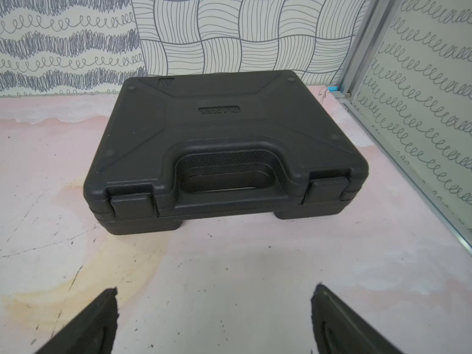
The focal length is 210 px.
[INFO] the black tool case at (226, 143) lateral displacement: right 1.1 cm
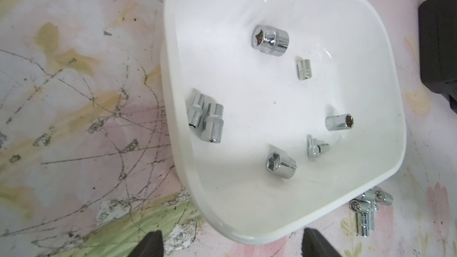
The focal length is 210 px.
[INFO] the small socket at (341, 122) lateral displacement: right 12.7 cm
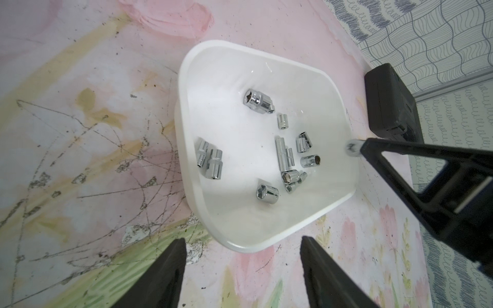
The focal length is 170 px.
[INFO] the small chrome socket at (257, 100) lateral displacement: right 1.8 cm
